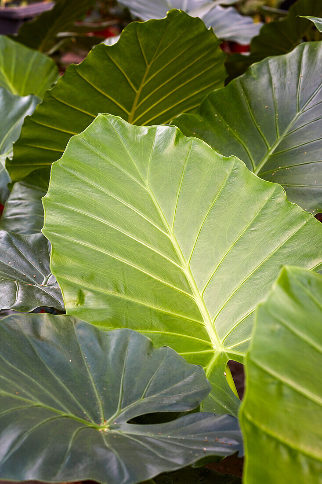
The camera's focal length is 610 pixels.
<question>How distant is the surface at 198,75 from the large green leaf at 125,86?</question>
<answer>Straight line: 0.140 m.</answer>
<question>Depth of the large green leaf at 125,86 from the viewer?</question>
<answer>Depth: 1.045 m.</answer>
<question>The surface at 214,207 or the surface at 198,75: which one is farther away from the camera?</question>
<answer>Probably the surface at 198,75.</answer>
